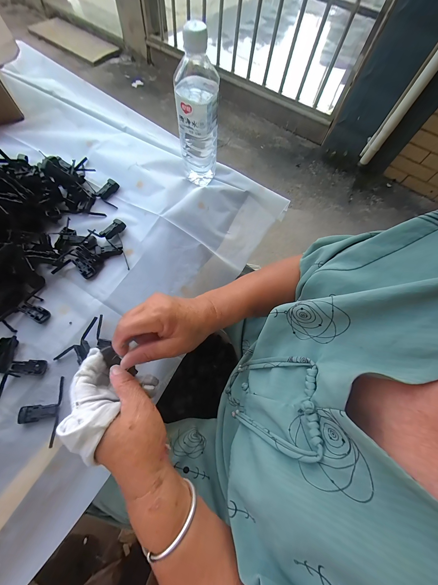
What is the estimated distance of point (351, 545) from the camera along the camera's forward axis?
120mm

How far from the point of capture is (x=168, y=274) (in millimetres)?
364

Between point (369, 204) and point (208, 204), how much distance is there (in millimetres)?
1184

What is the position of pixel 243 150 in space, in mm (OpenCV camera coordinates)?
(145, -832, 1288)

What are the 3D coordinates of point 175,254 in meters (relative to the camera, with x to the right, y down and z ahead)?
(-0.078, -0.066, 0.378)

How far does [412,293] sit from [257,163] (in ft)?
4.54

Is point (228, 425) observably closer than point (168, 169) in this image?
Yes

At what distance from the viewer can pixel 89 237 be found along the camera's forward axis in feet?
1.25

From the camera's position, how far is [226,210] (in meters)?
0.44

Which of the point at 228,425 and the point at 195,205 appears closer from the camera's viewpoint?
the point at 228,425

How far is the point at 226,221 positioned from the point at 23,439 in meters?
0.45

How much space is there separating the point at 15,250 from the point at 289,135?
1.64m

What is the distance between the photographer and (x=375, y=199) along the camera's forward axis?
3.985 feet

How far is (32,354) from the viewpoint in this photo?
308 mm

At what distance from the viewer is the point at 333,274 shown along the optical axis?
0.24 meters

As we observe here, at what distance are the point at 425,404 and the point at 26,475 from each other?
41.9cm

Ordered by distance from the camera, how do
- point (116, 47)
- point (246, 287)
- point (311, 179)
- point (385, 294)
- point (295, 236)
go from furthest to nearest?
point (116, 47) > point (311, 179) > point (295, 236) > point (246, 287) > point (385, 294)

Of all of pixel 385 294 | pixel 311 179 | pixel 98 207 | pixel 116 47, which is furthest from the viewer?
pixel 116 47

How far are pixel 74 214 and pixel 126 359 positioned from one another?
0.34 m

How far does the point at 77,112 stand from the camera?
20.73 inches

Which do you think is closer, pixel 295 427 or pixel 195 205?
pixel 295 427

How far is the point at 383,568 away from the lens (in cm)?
10.8

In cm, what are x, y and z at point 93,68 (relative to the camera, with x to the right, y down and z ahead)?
(-91.0, -161.2, 158.2)
